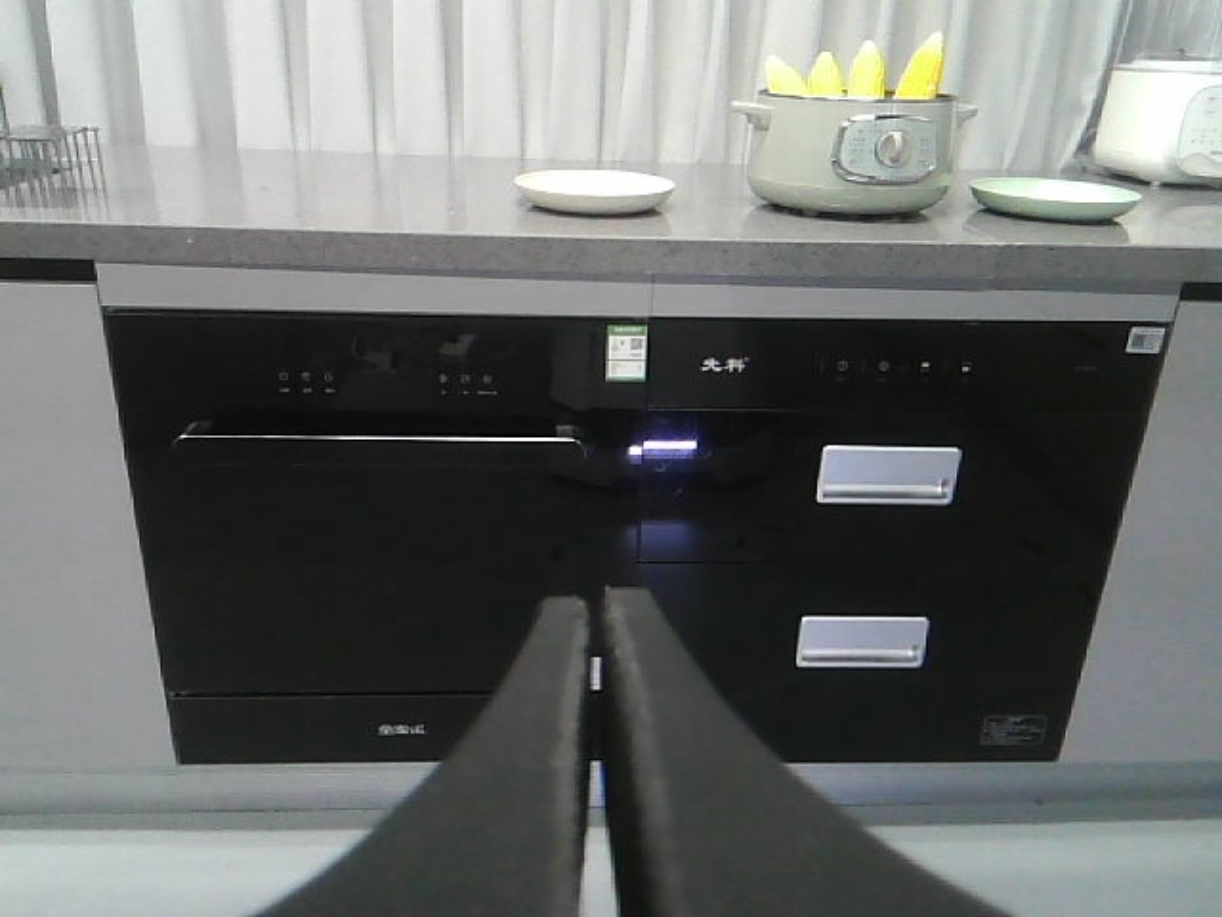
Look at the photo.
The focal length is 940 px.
1. how long is the pot @ column 825, row 153
(Unit: centimeters)
23.1 cm.
2. Let's figure out how wide the pot @ column 825, row 153 is. (Unit: centimeters)
12.6 cm.
3. Where along the depth axis is the black appliance @ column 863, row 511, counting from the camera? (Unit: centimeters)
115.7 cm.
